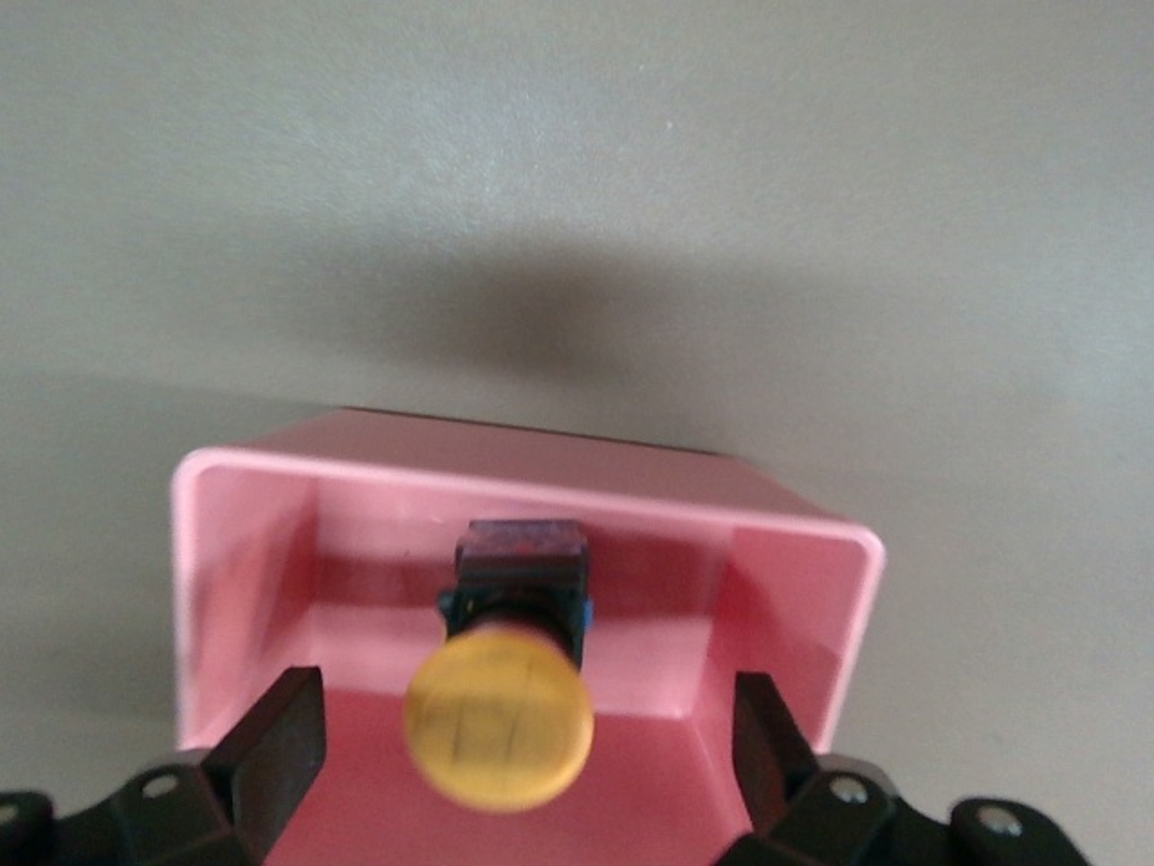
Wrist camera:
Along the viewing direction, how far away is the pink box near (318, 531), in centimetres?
21.3 cm
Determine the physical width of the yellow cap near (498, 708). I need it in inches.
1.5 in
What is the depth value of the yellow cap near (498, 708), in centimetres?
13.7 cm
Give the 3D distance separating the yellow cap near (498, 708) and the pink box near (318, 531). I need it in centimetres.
10.3 cm
